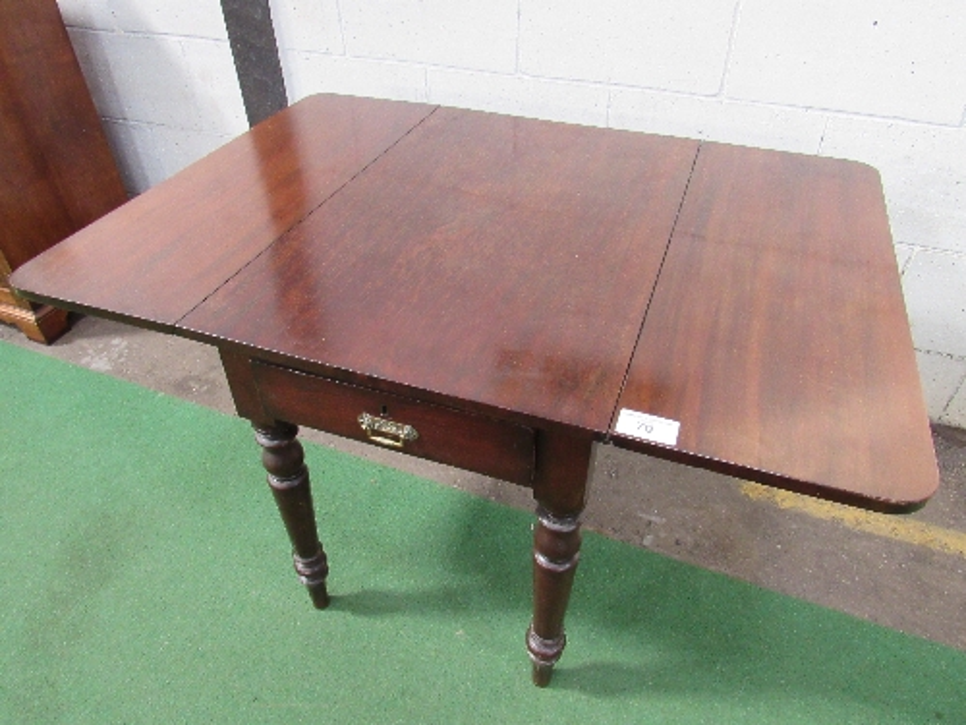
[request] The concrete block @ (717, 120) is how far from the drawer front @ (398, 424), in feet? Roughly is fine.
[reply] 3 ft
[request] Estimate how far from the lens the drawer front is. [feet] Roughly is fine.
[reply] 4 ft
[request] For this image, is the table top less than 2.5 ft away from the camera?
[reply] no
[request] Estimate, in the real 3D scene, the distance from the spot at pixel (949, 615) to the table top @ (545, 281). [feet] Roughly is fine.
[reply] 3 ft
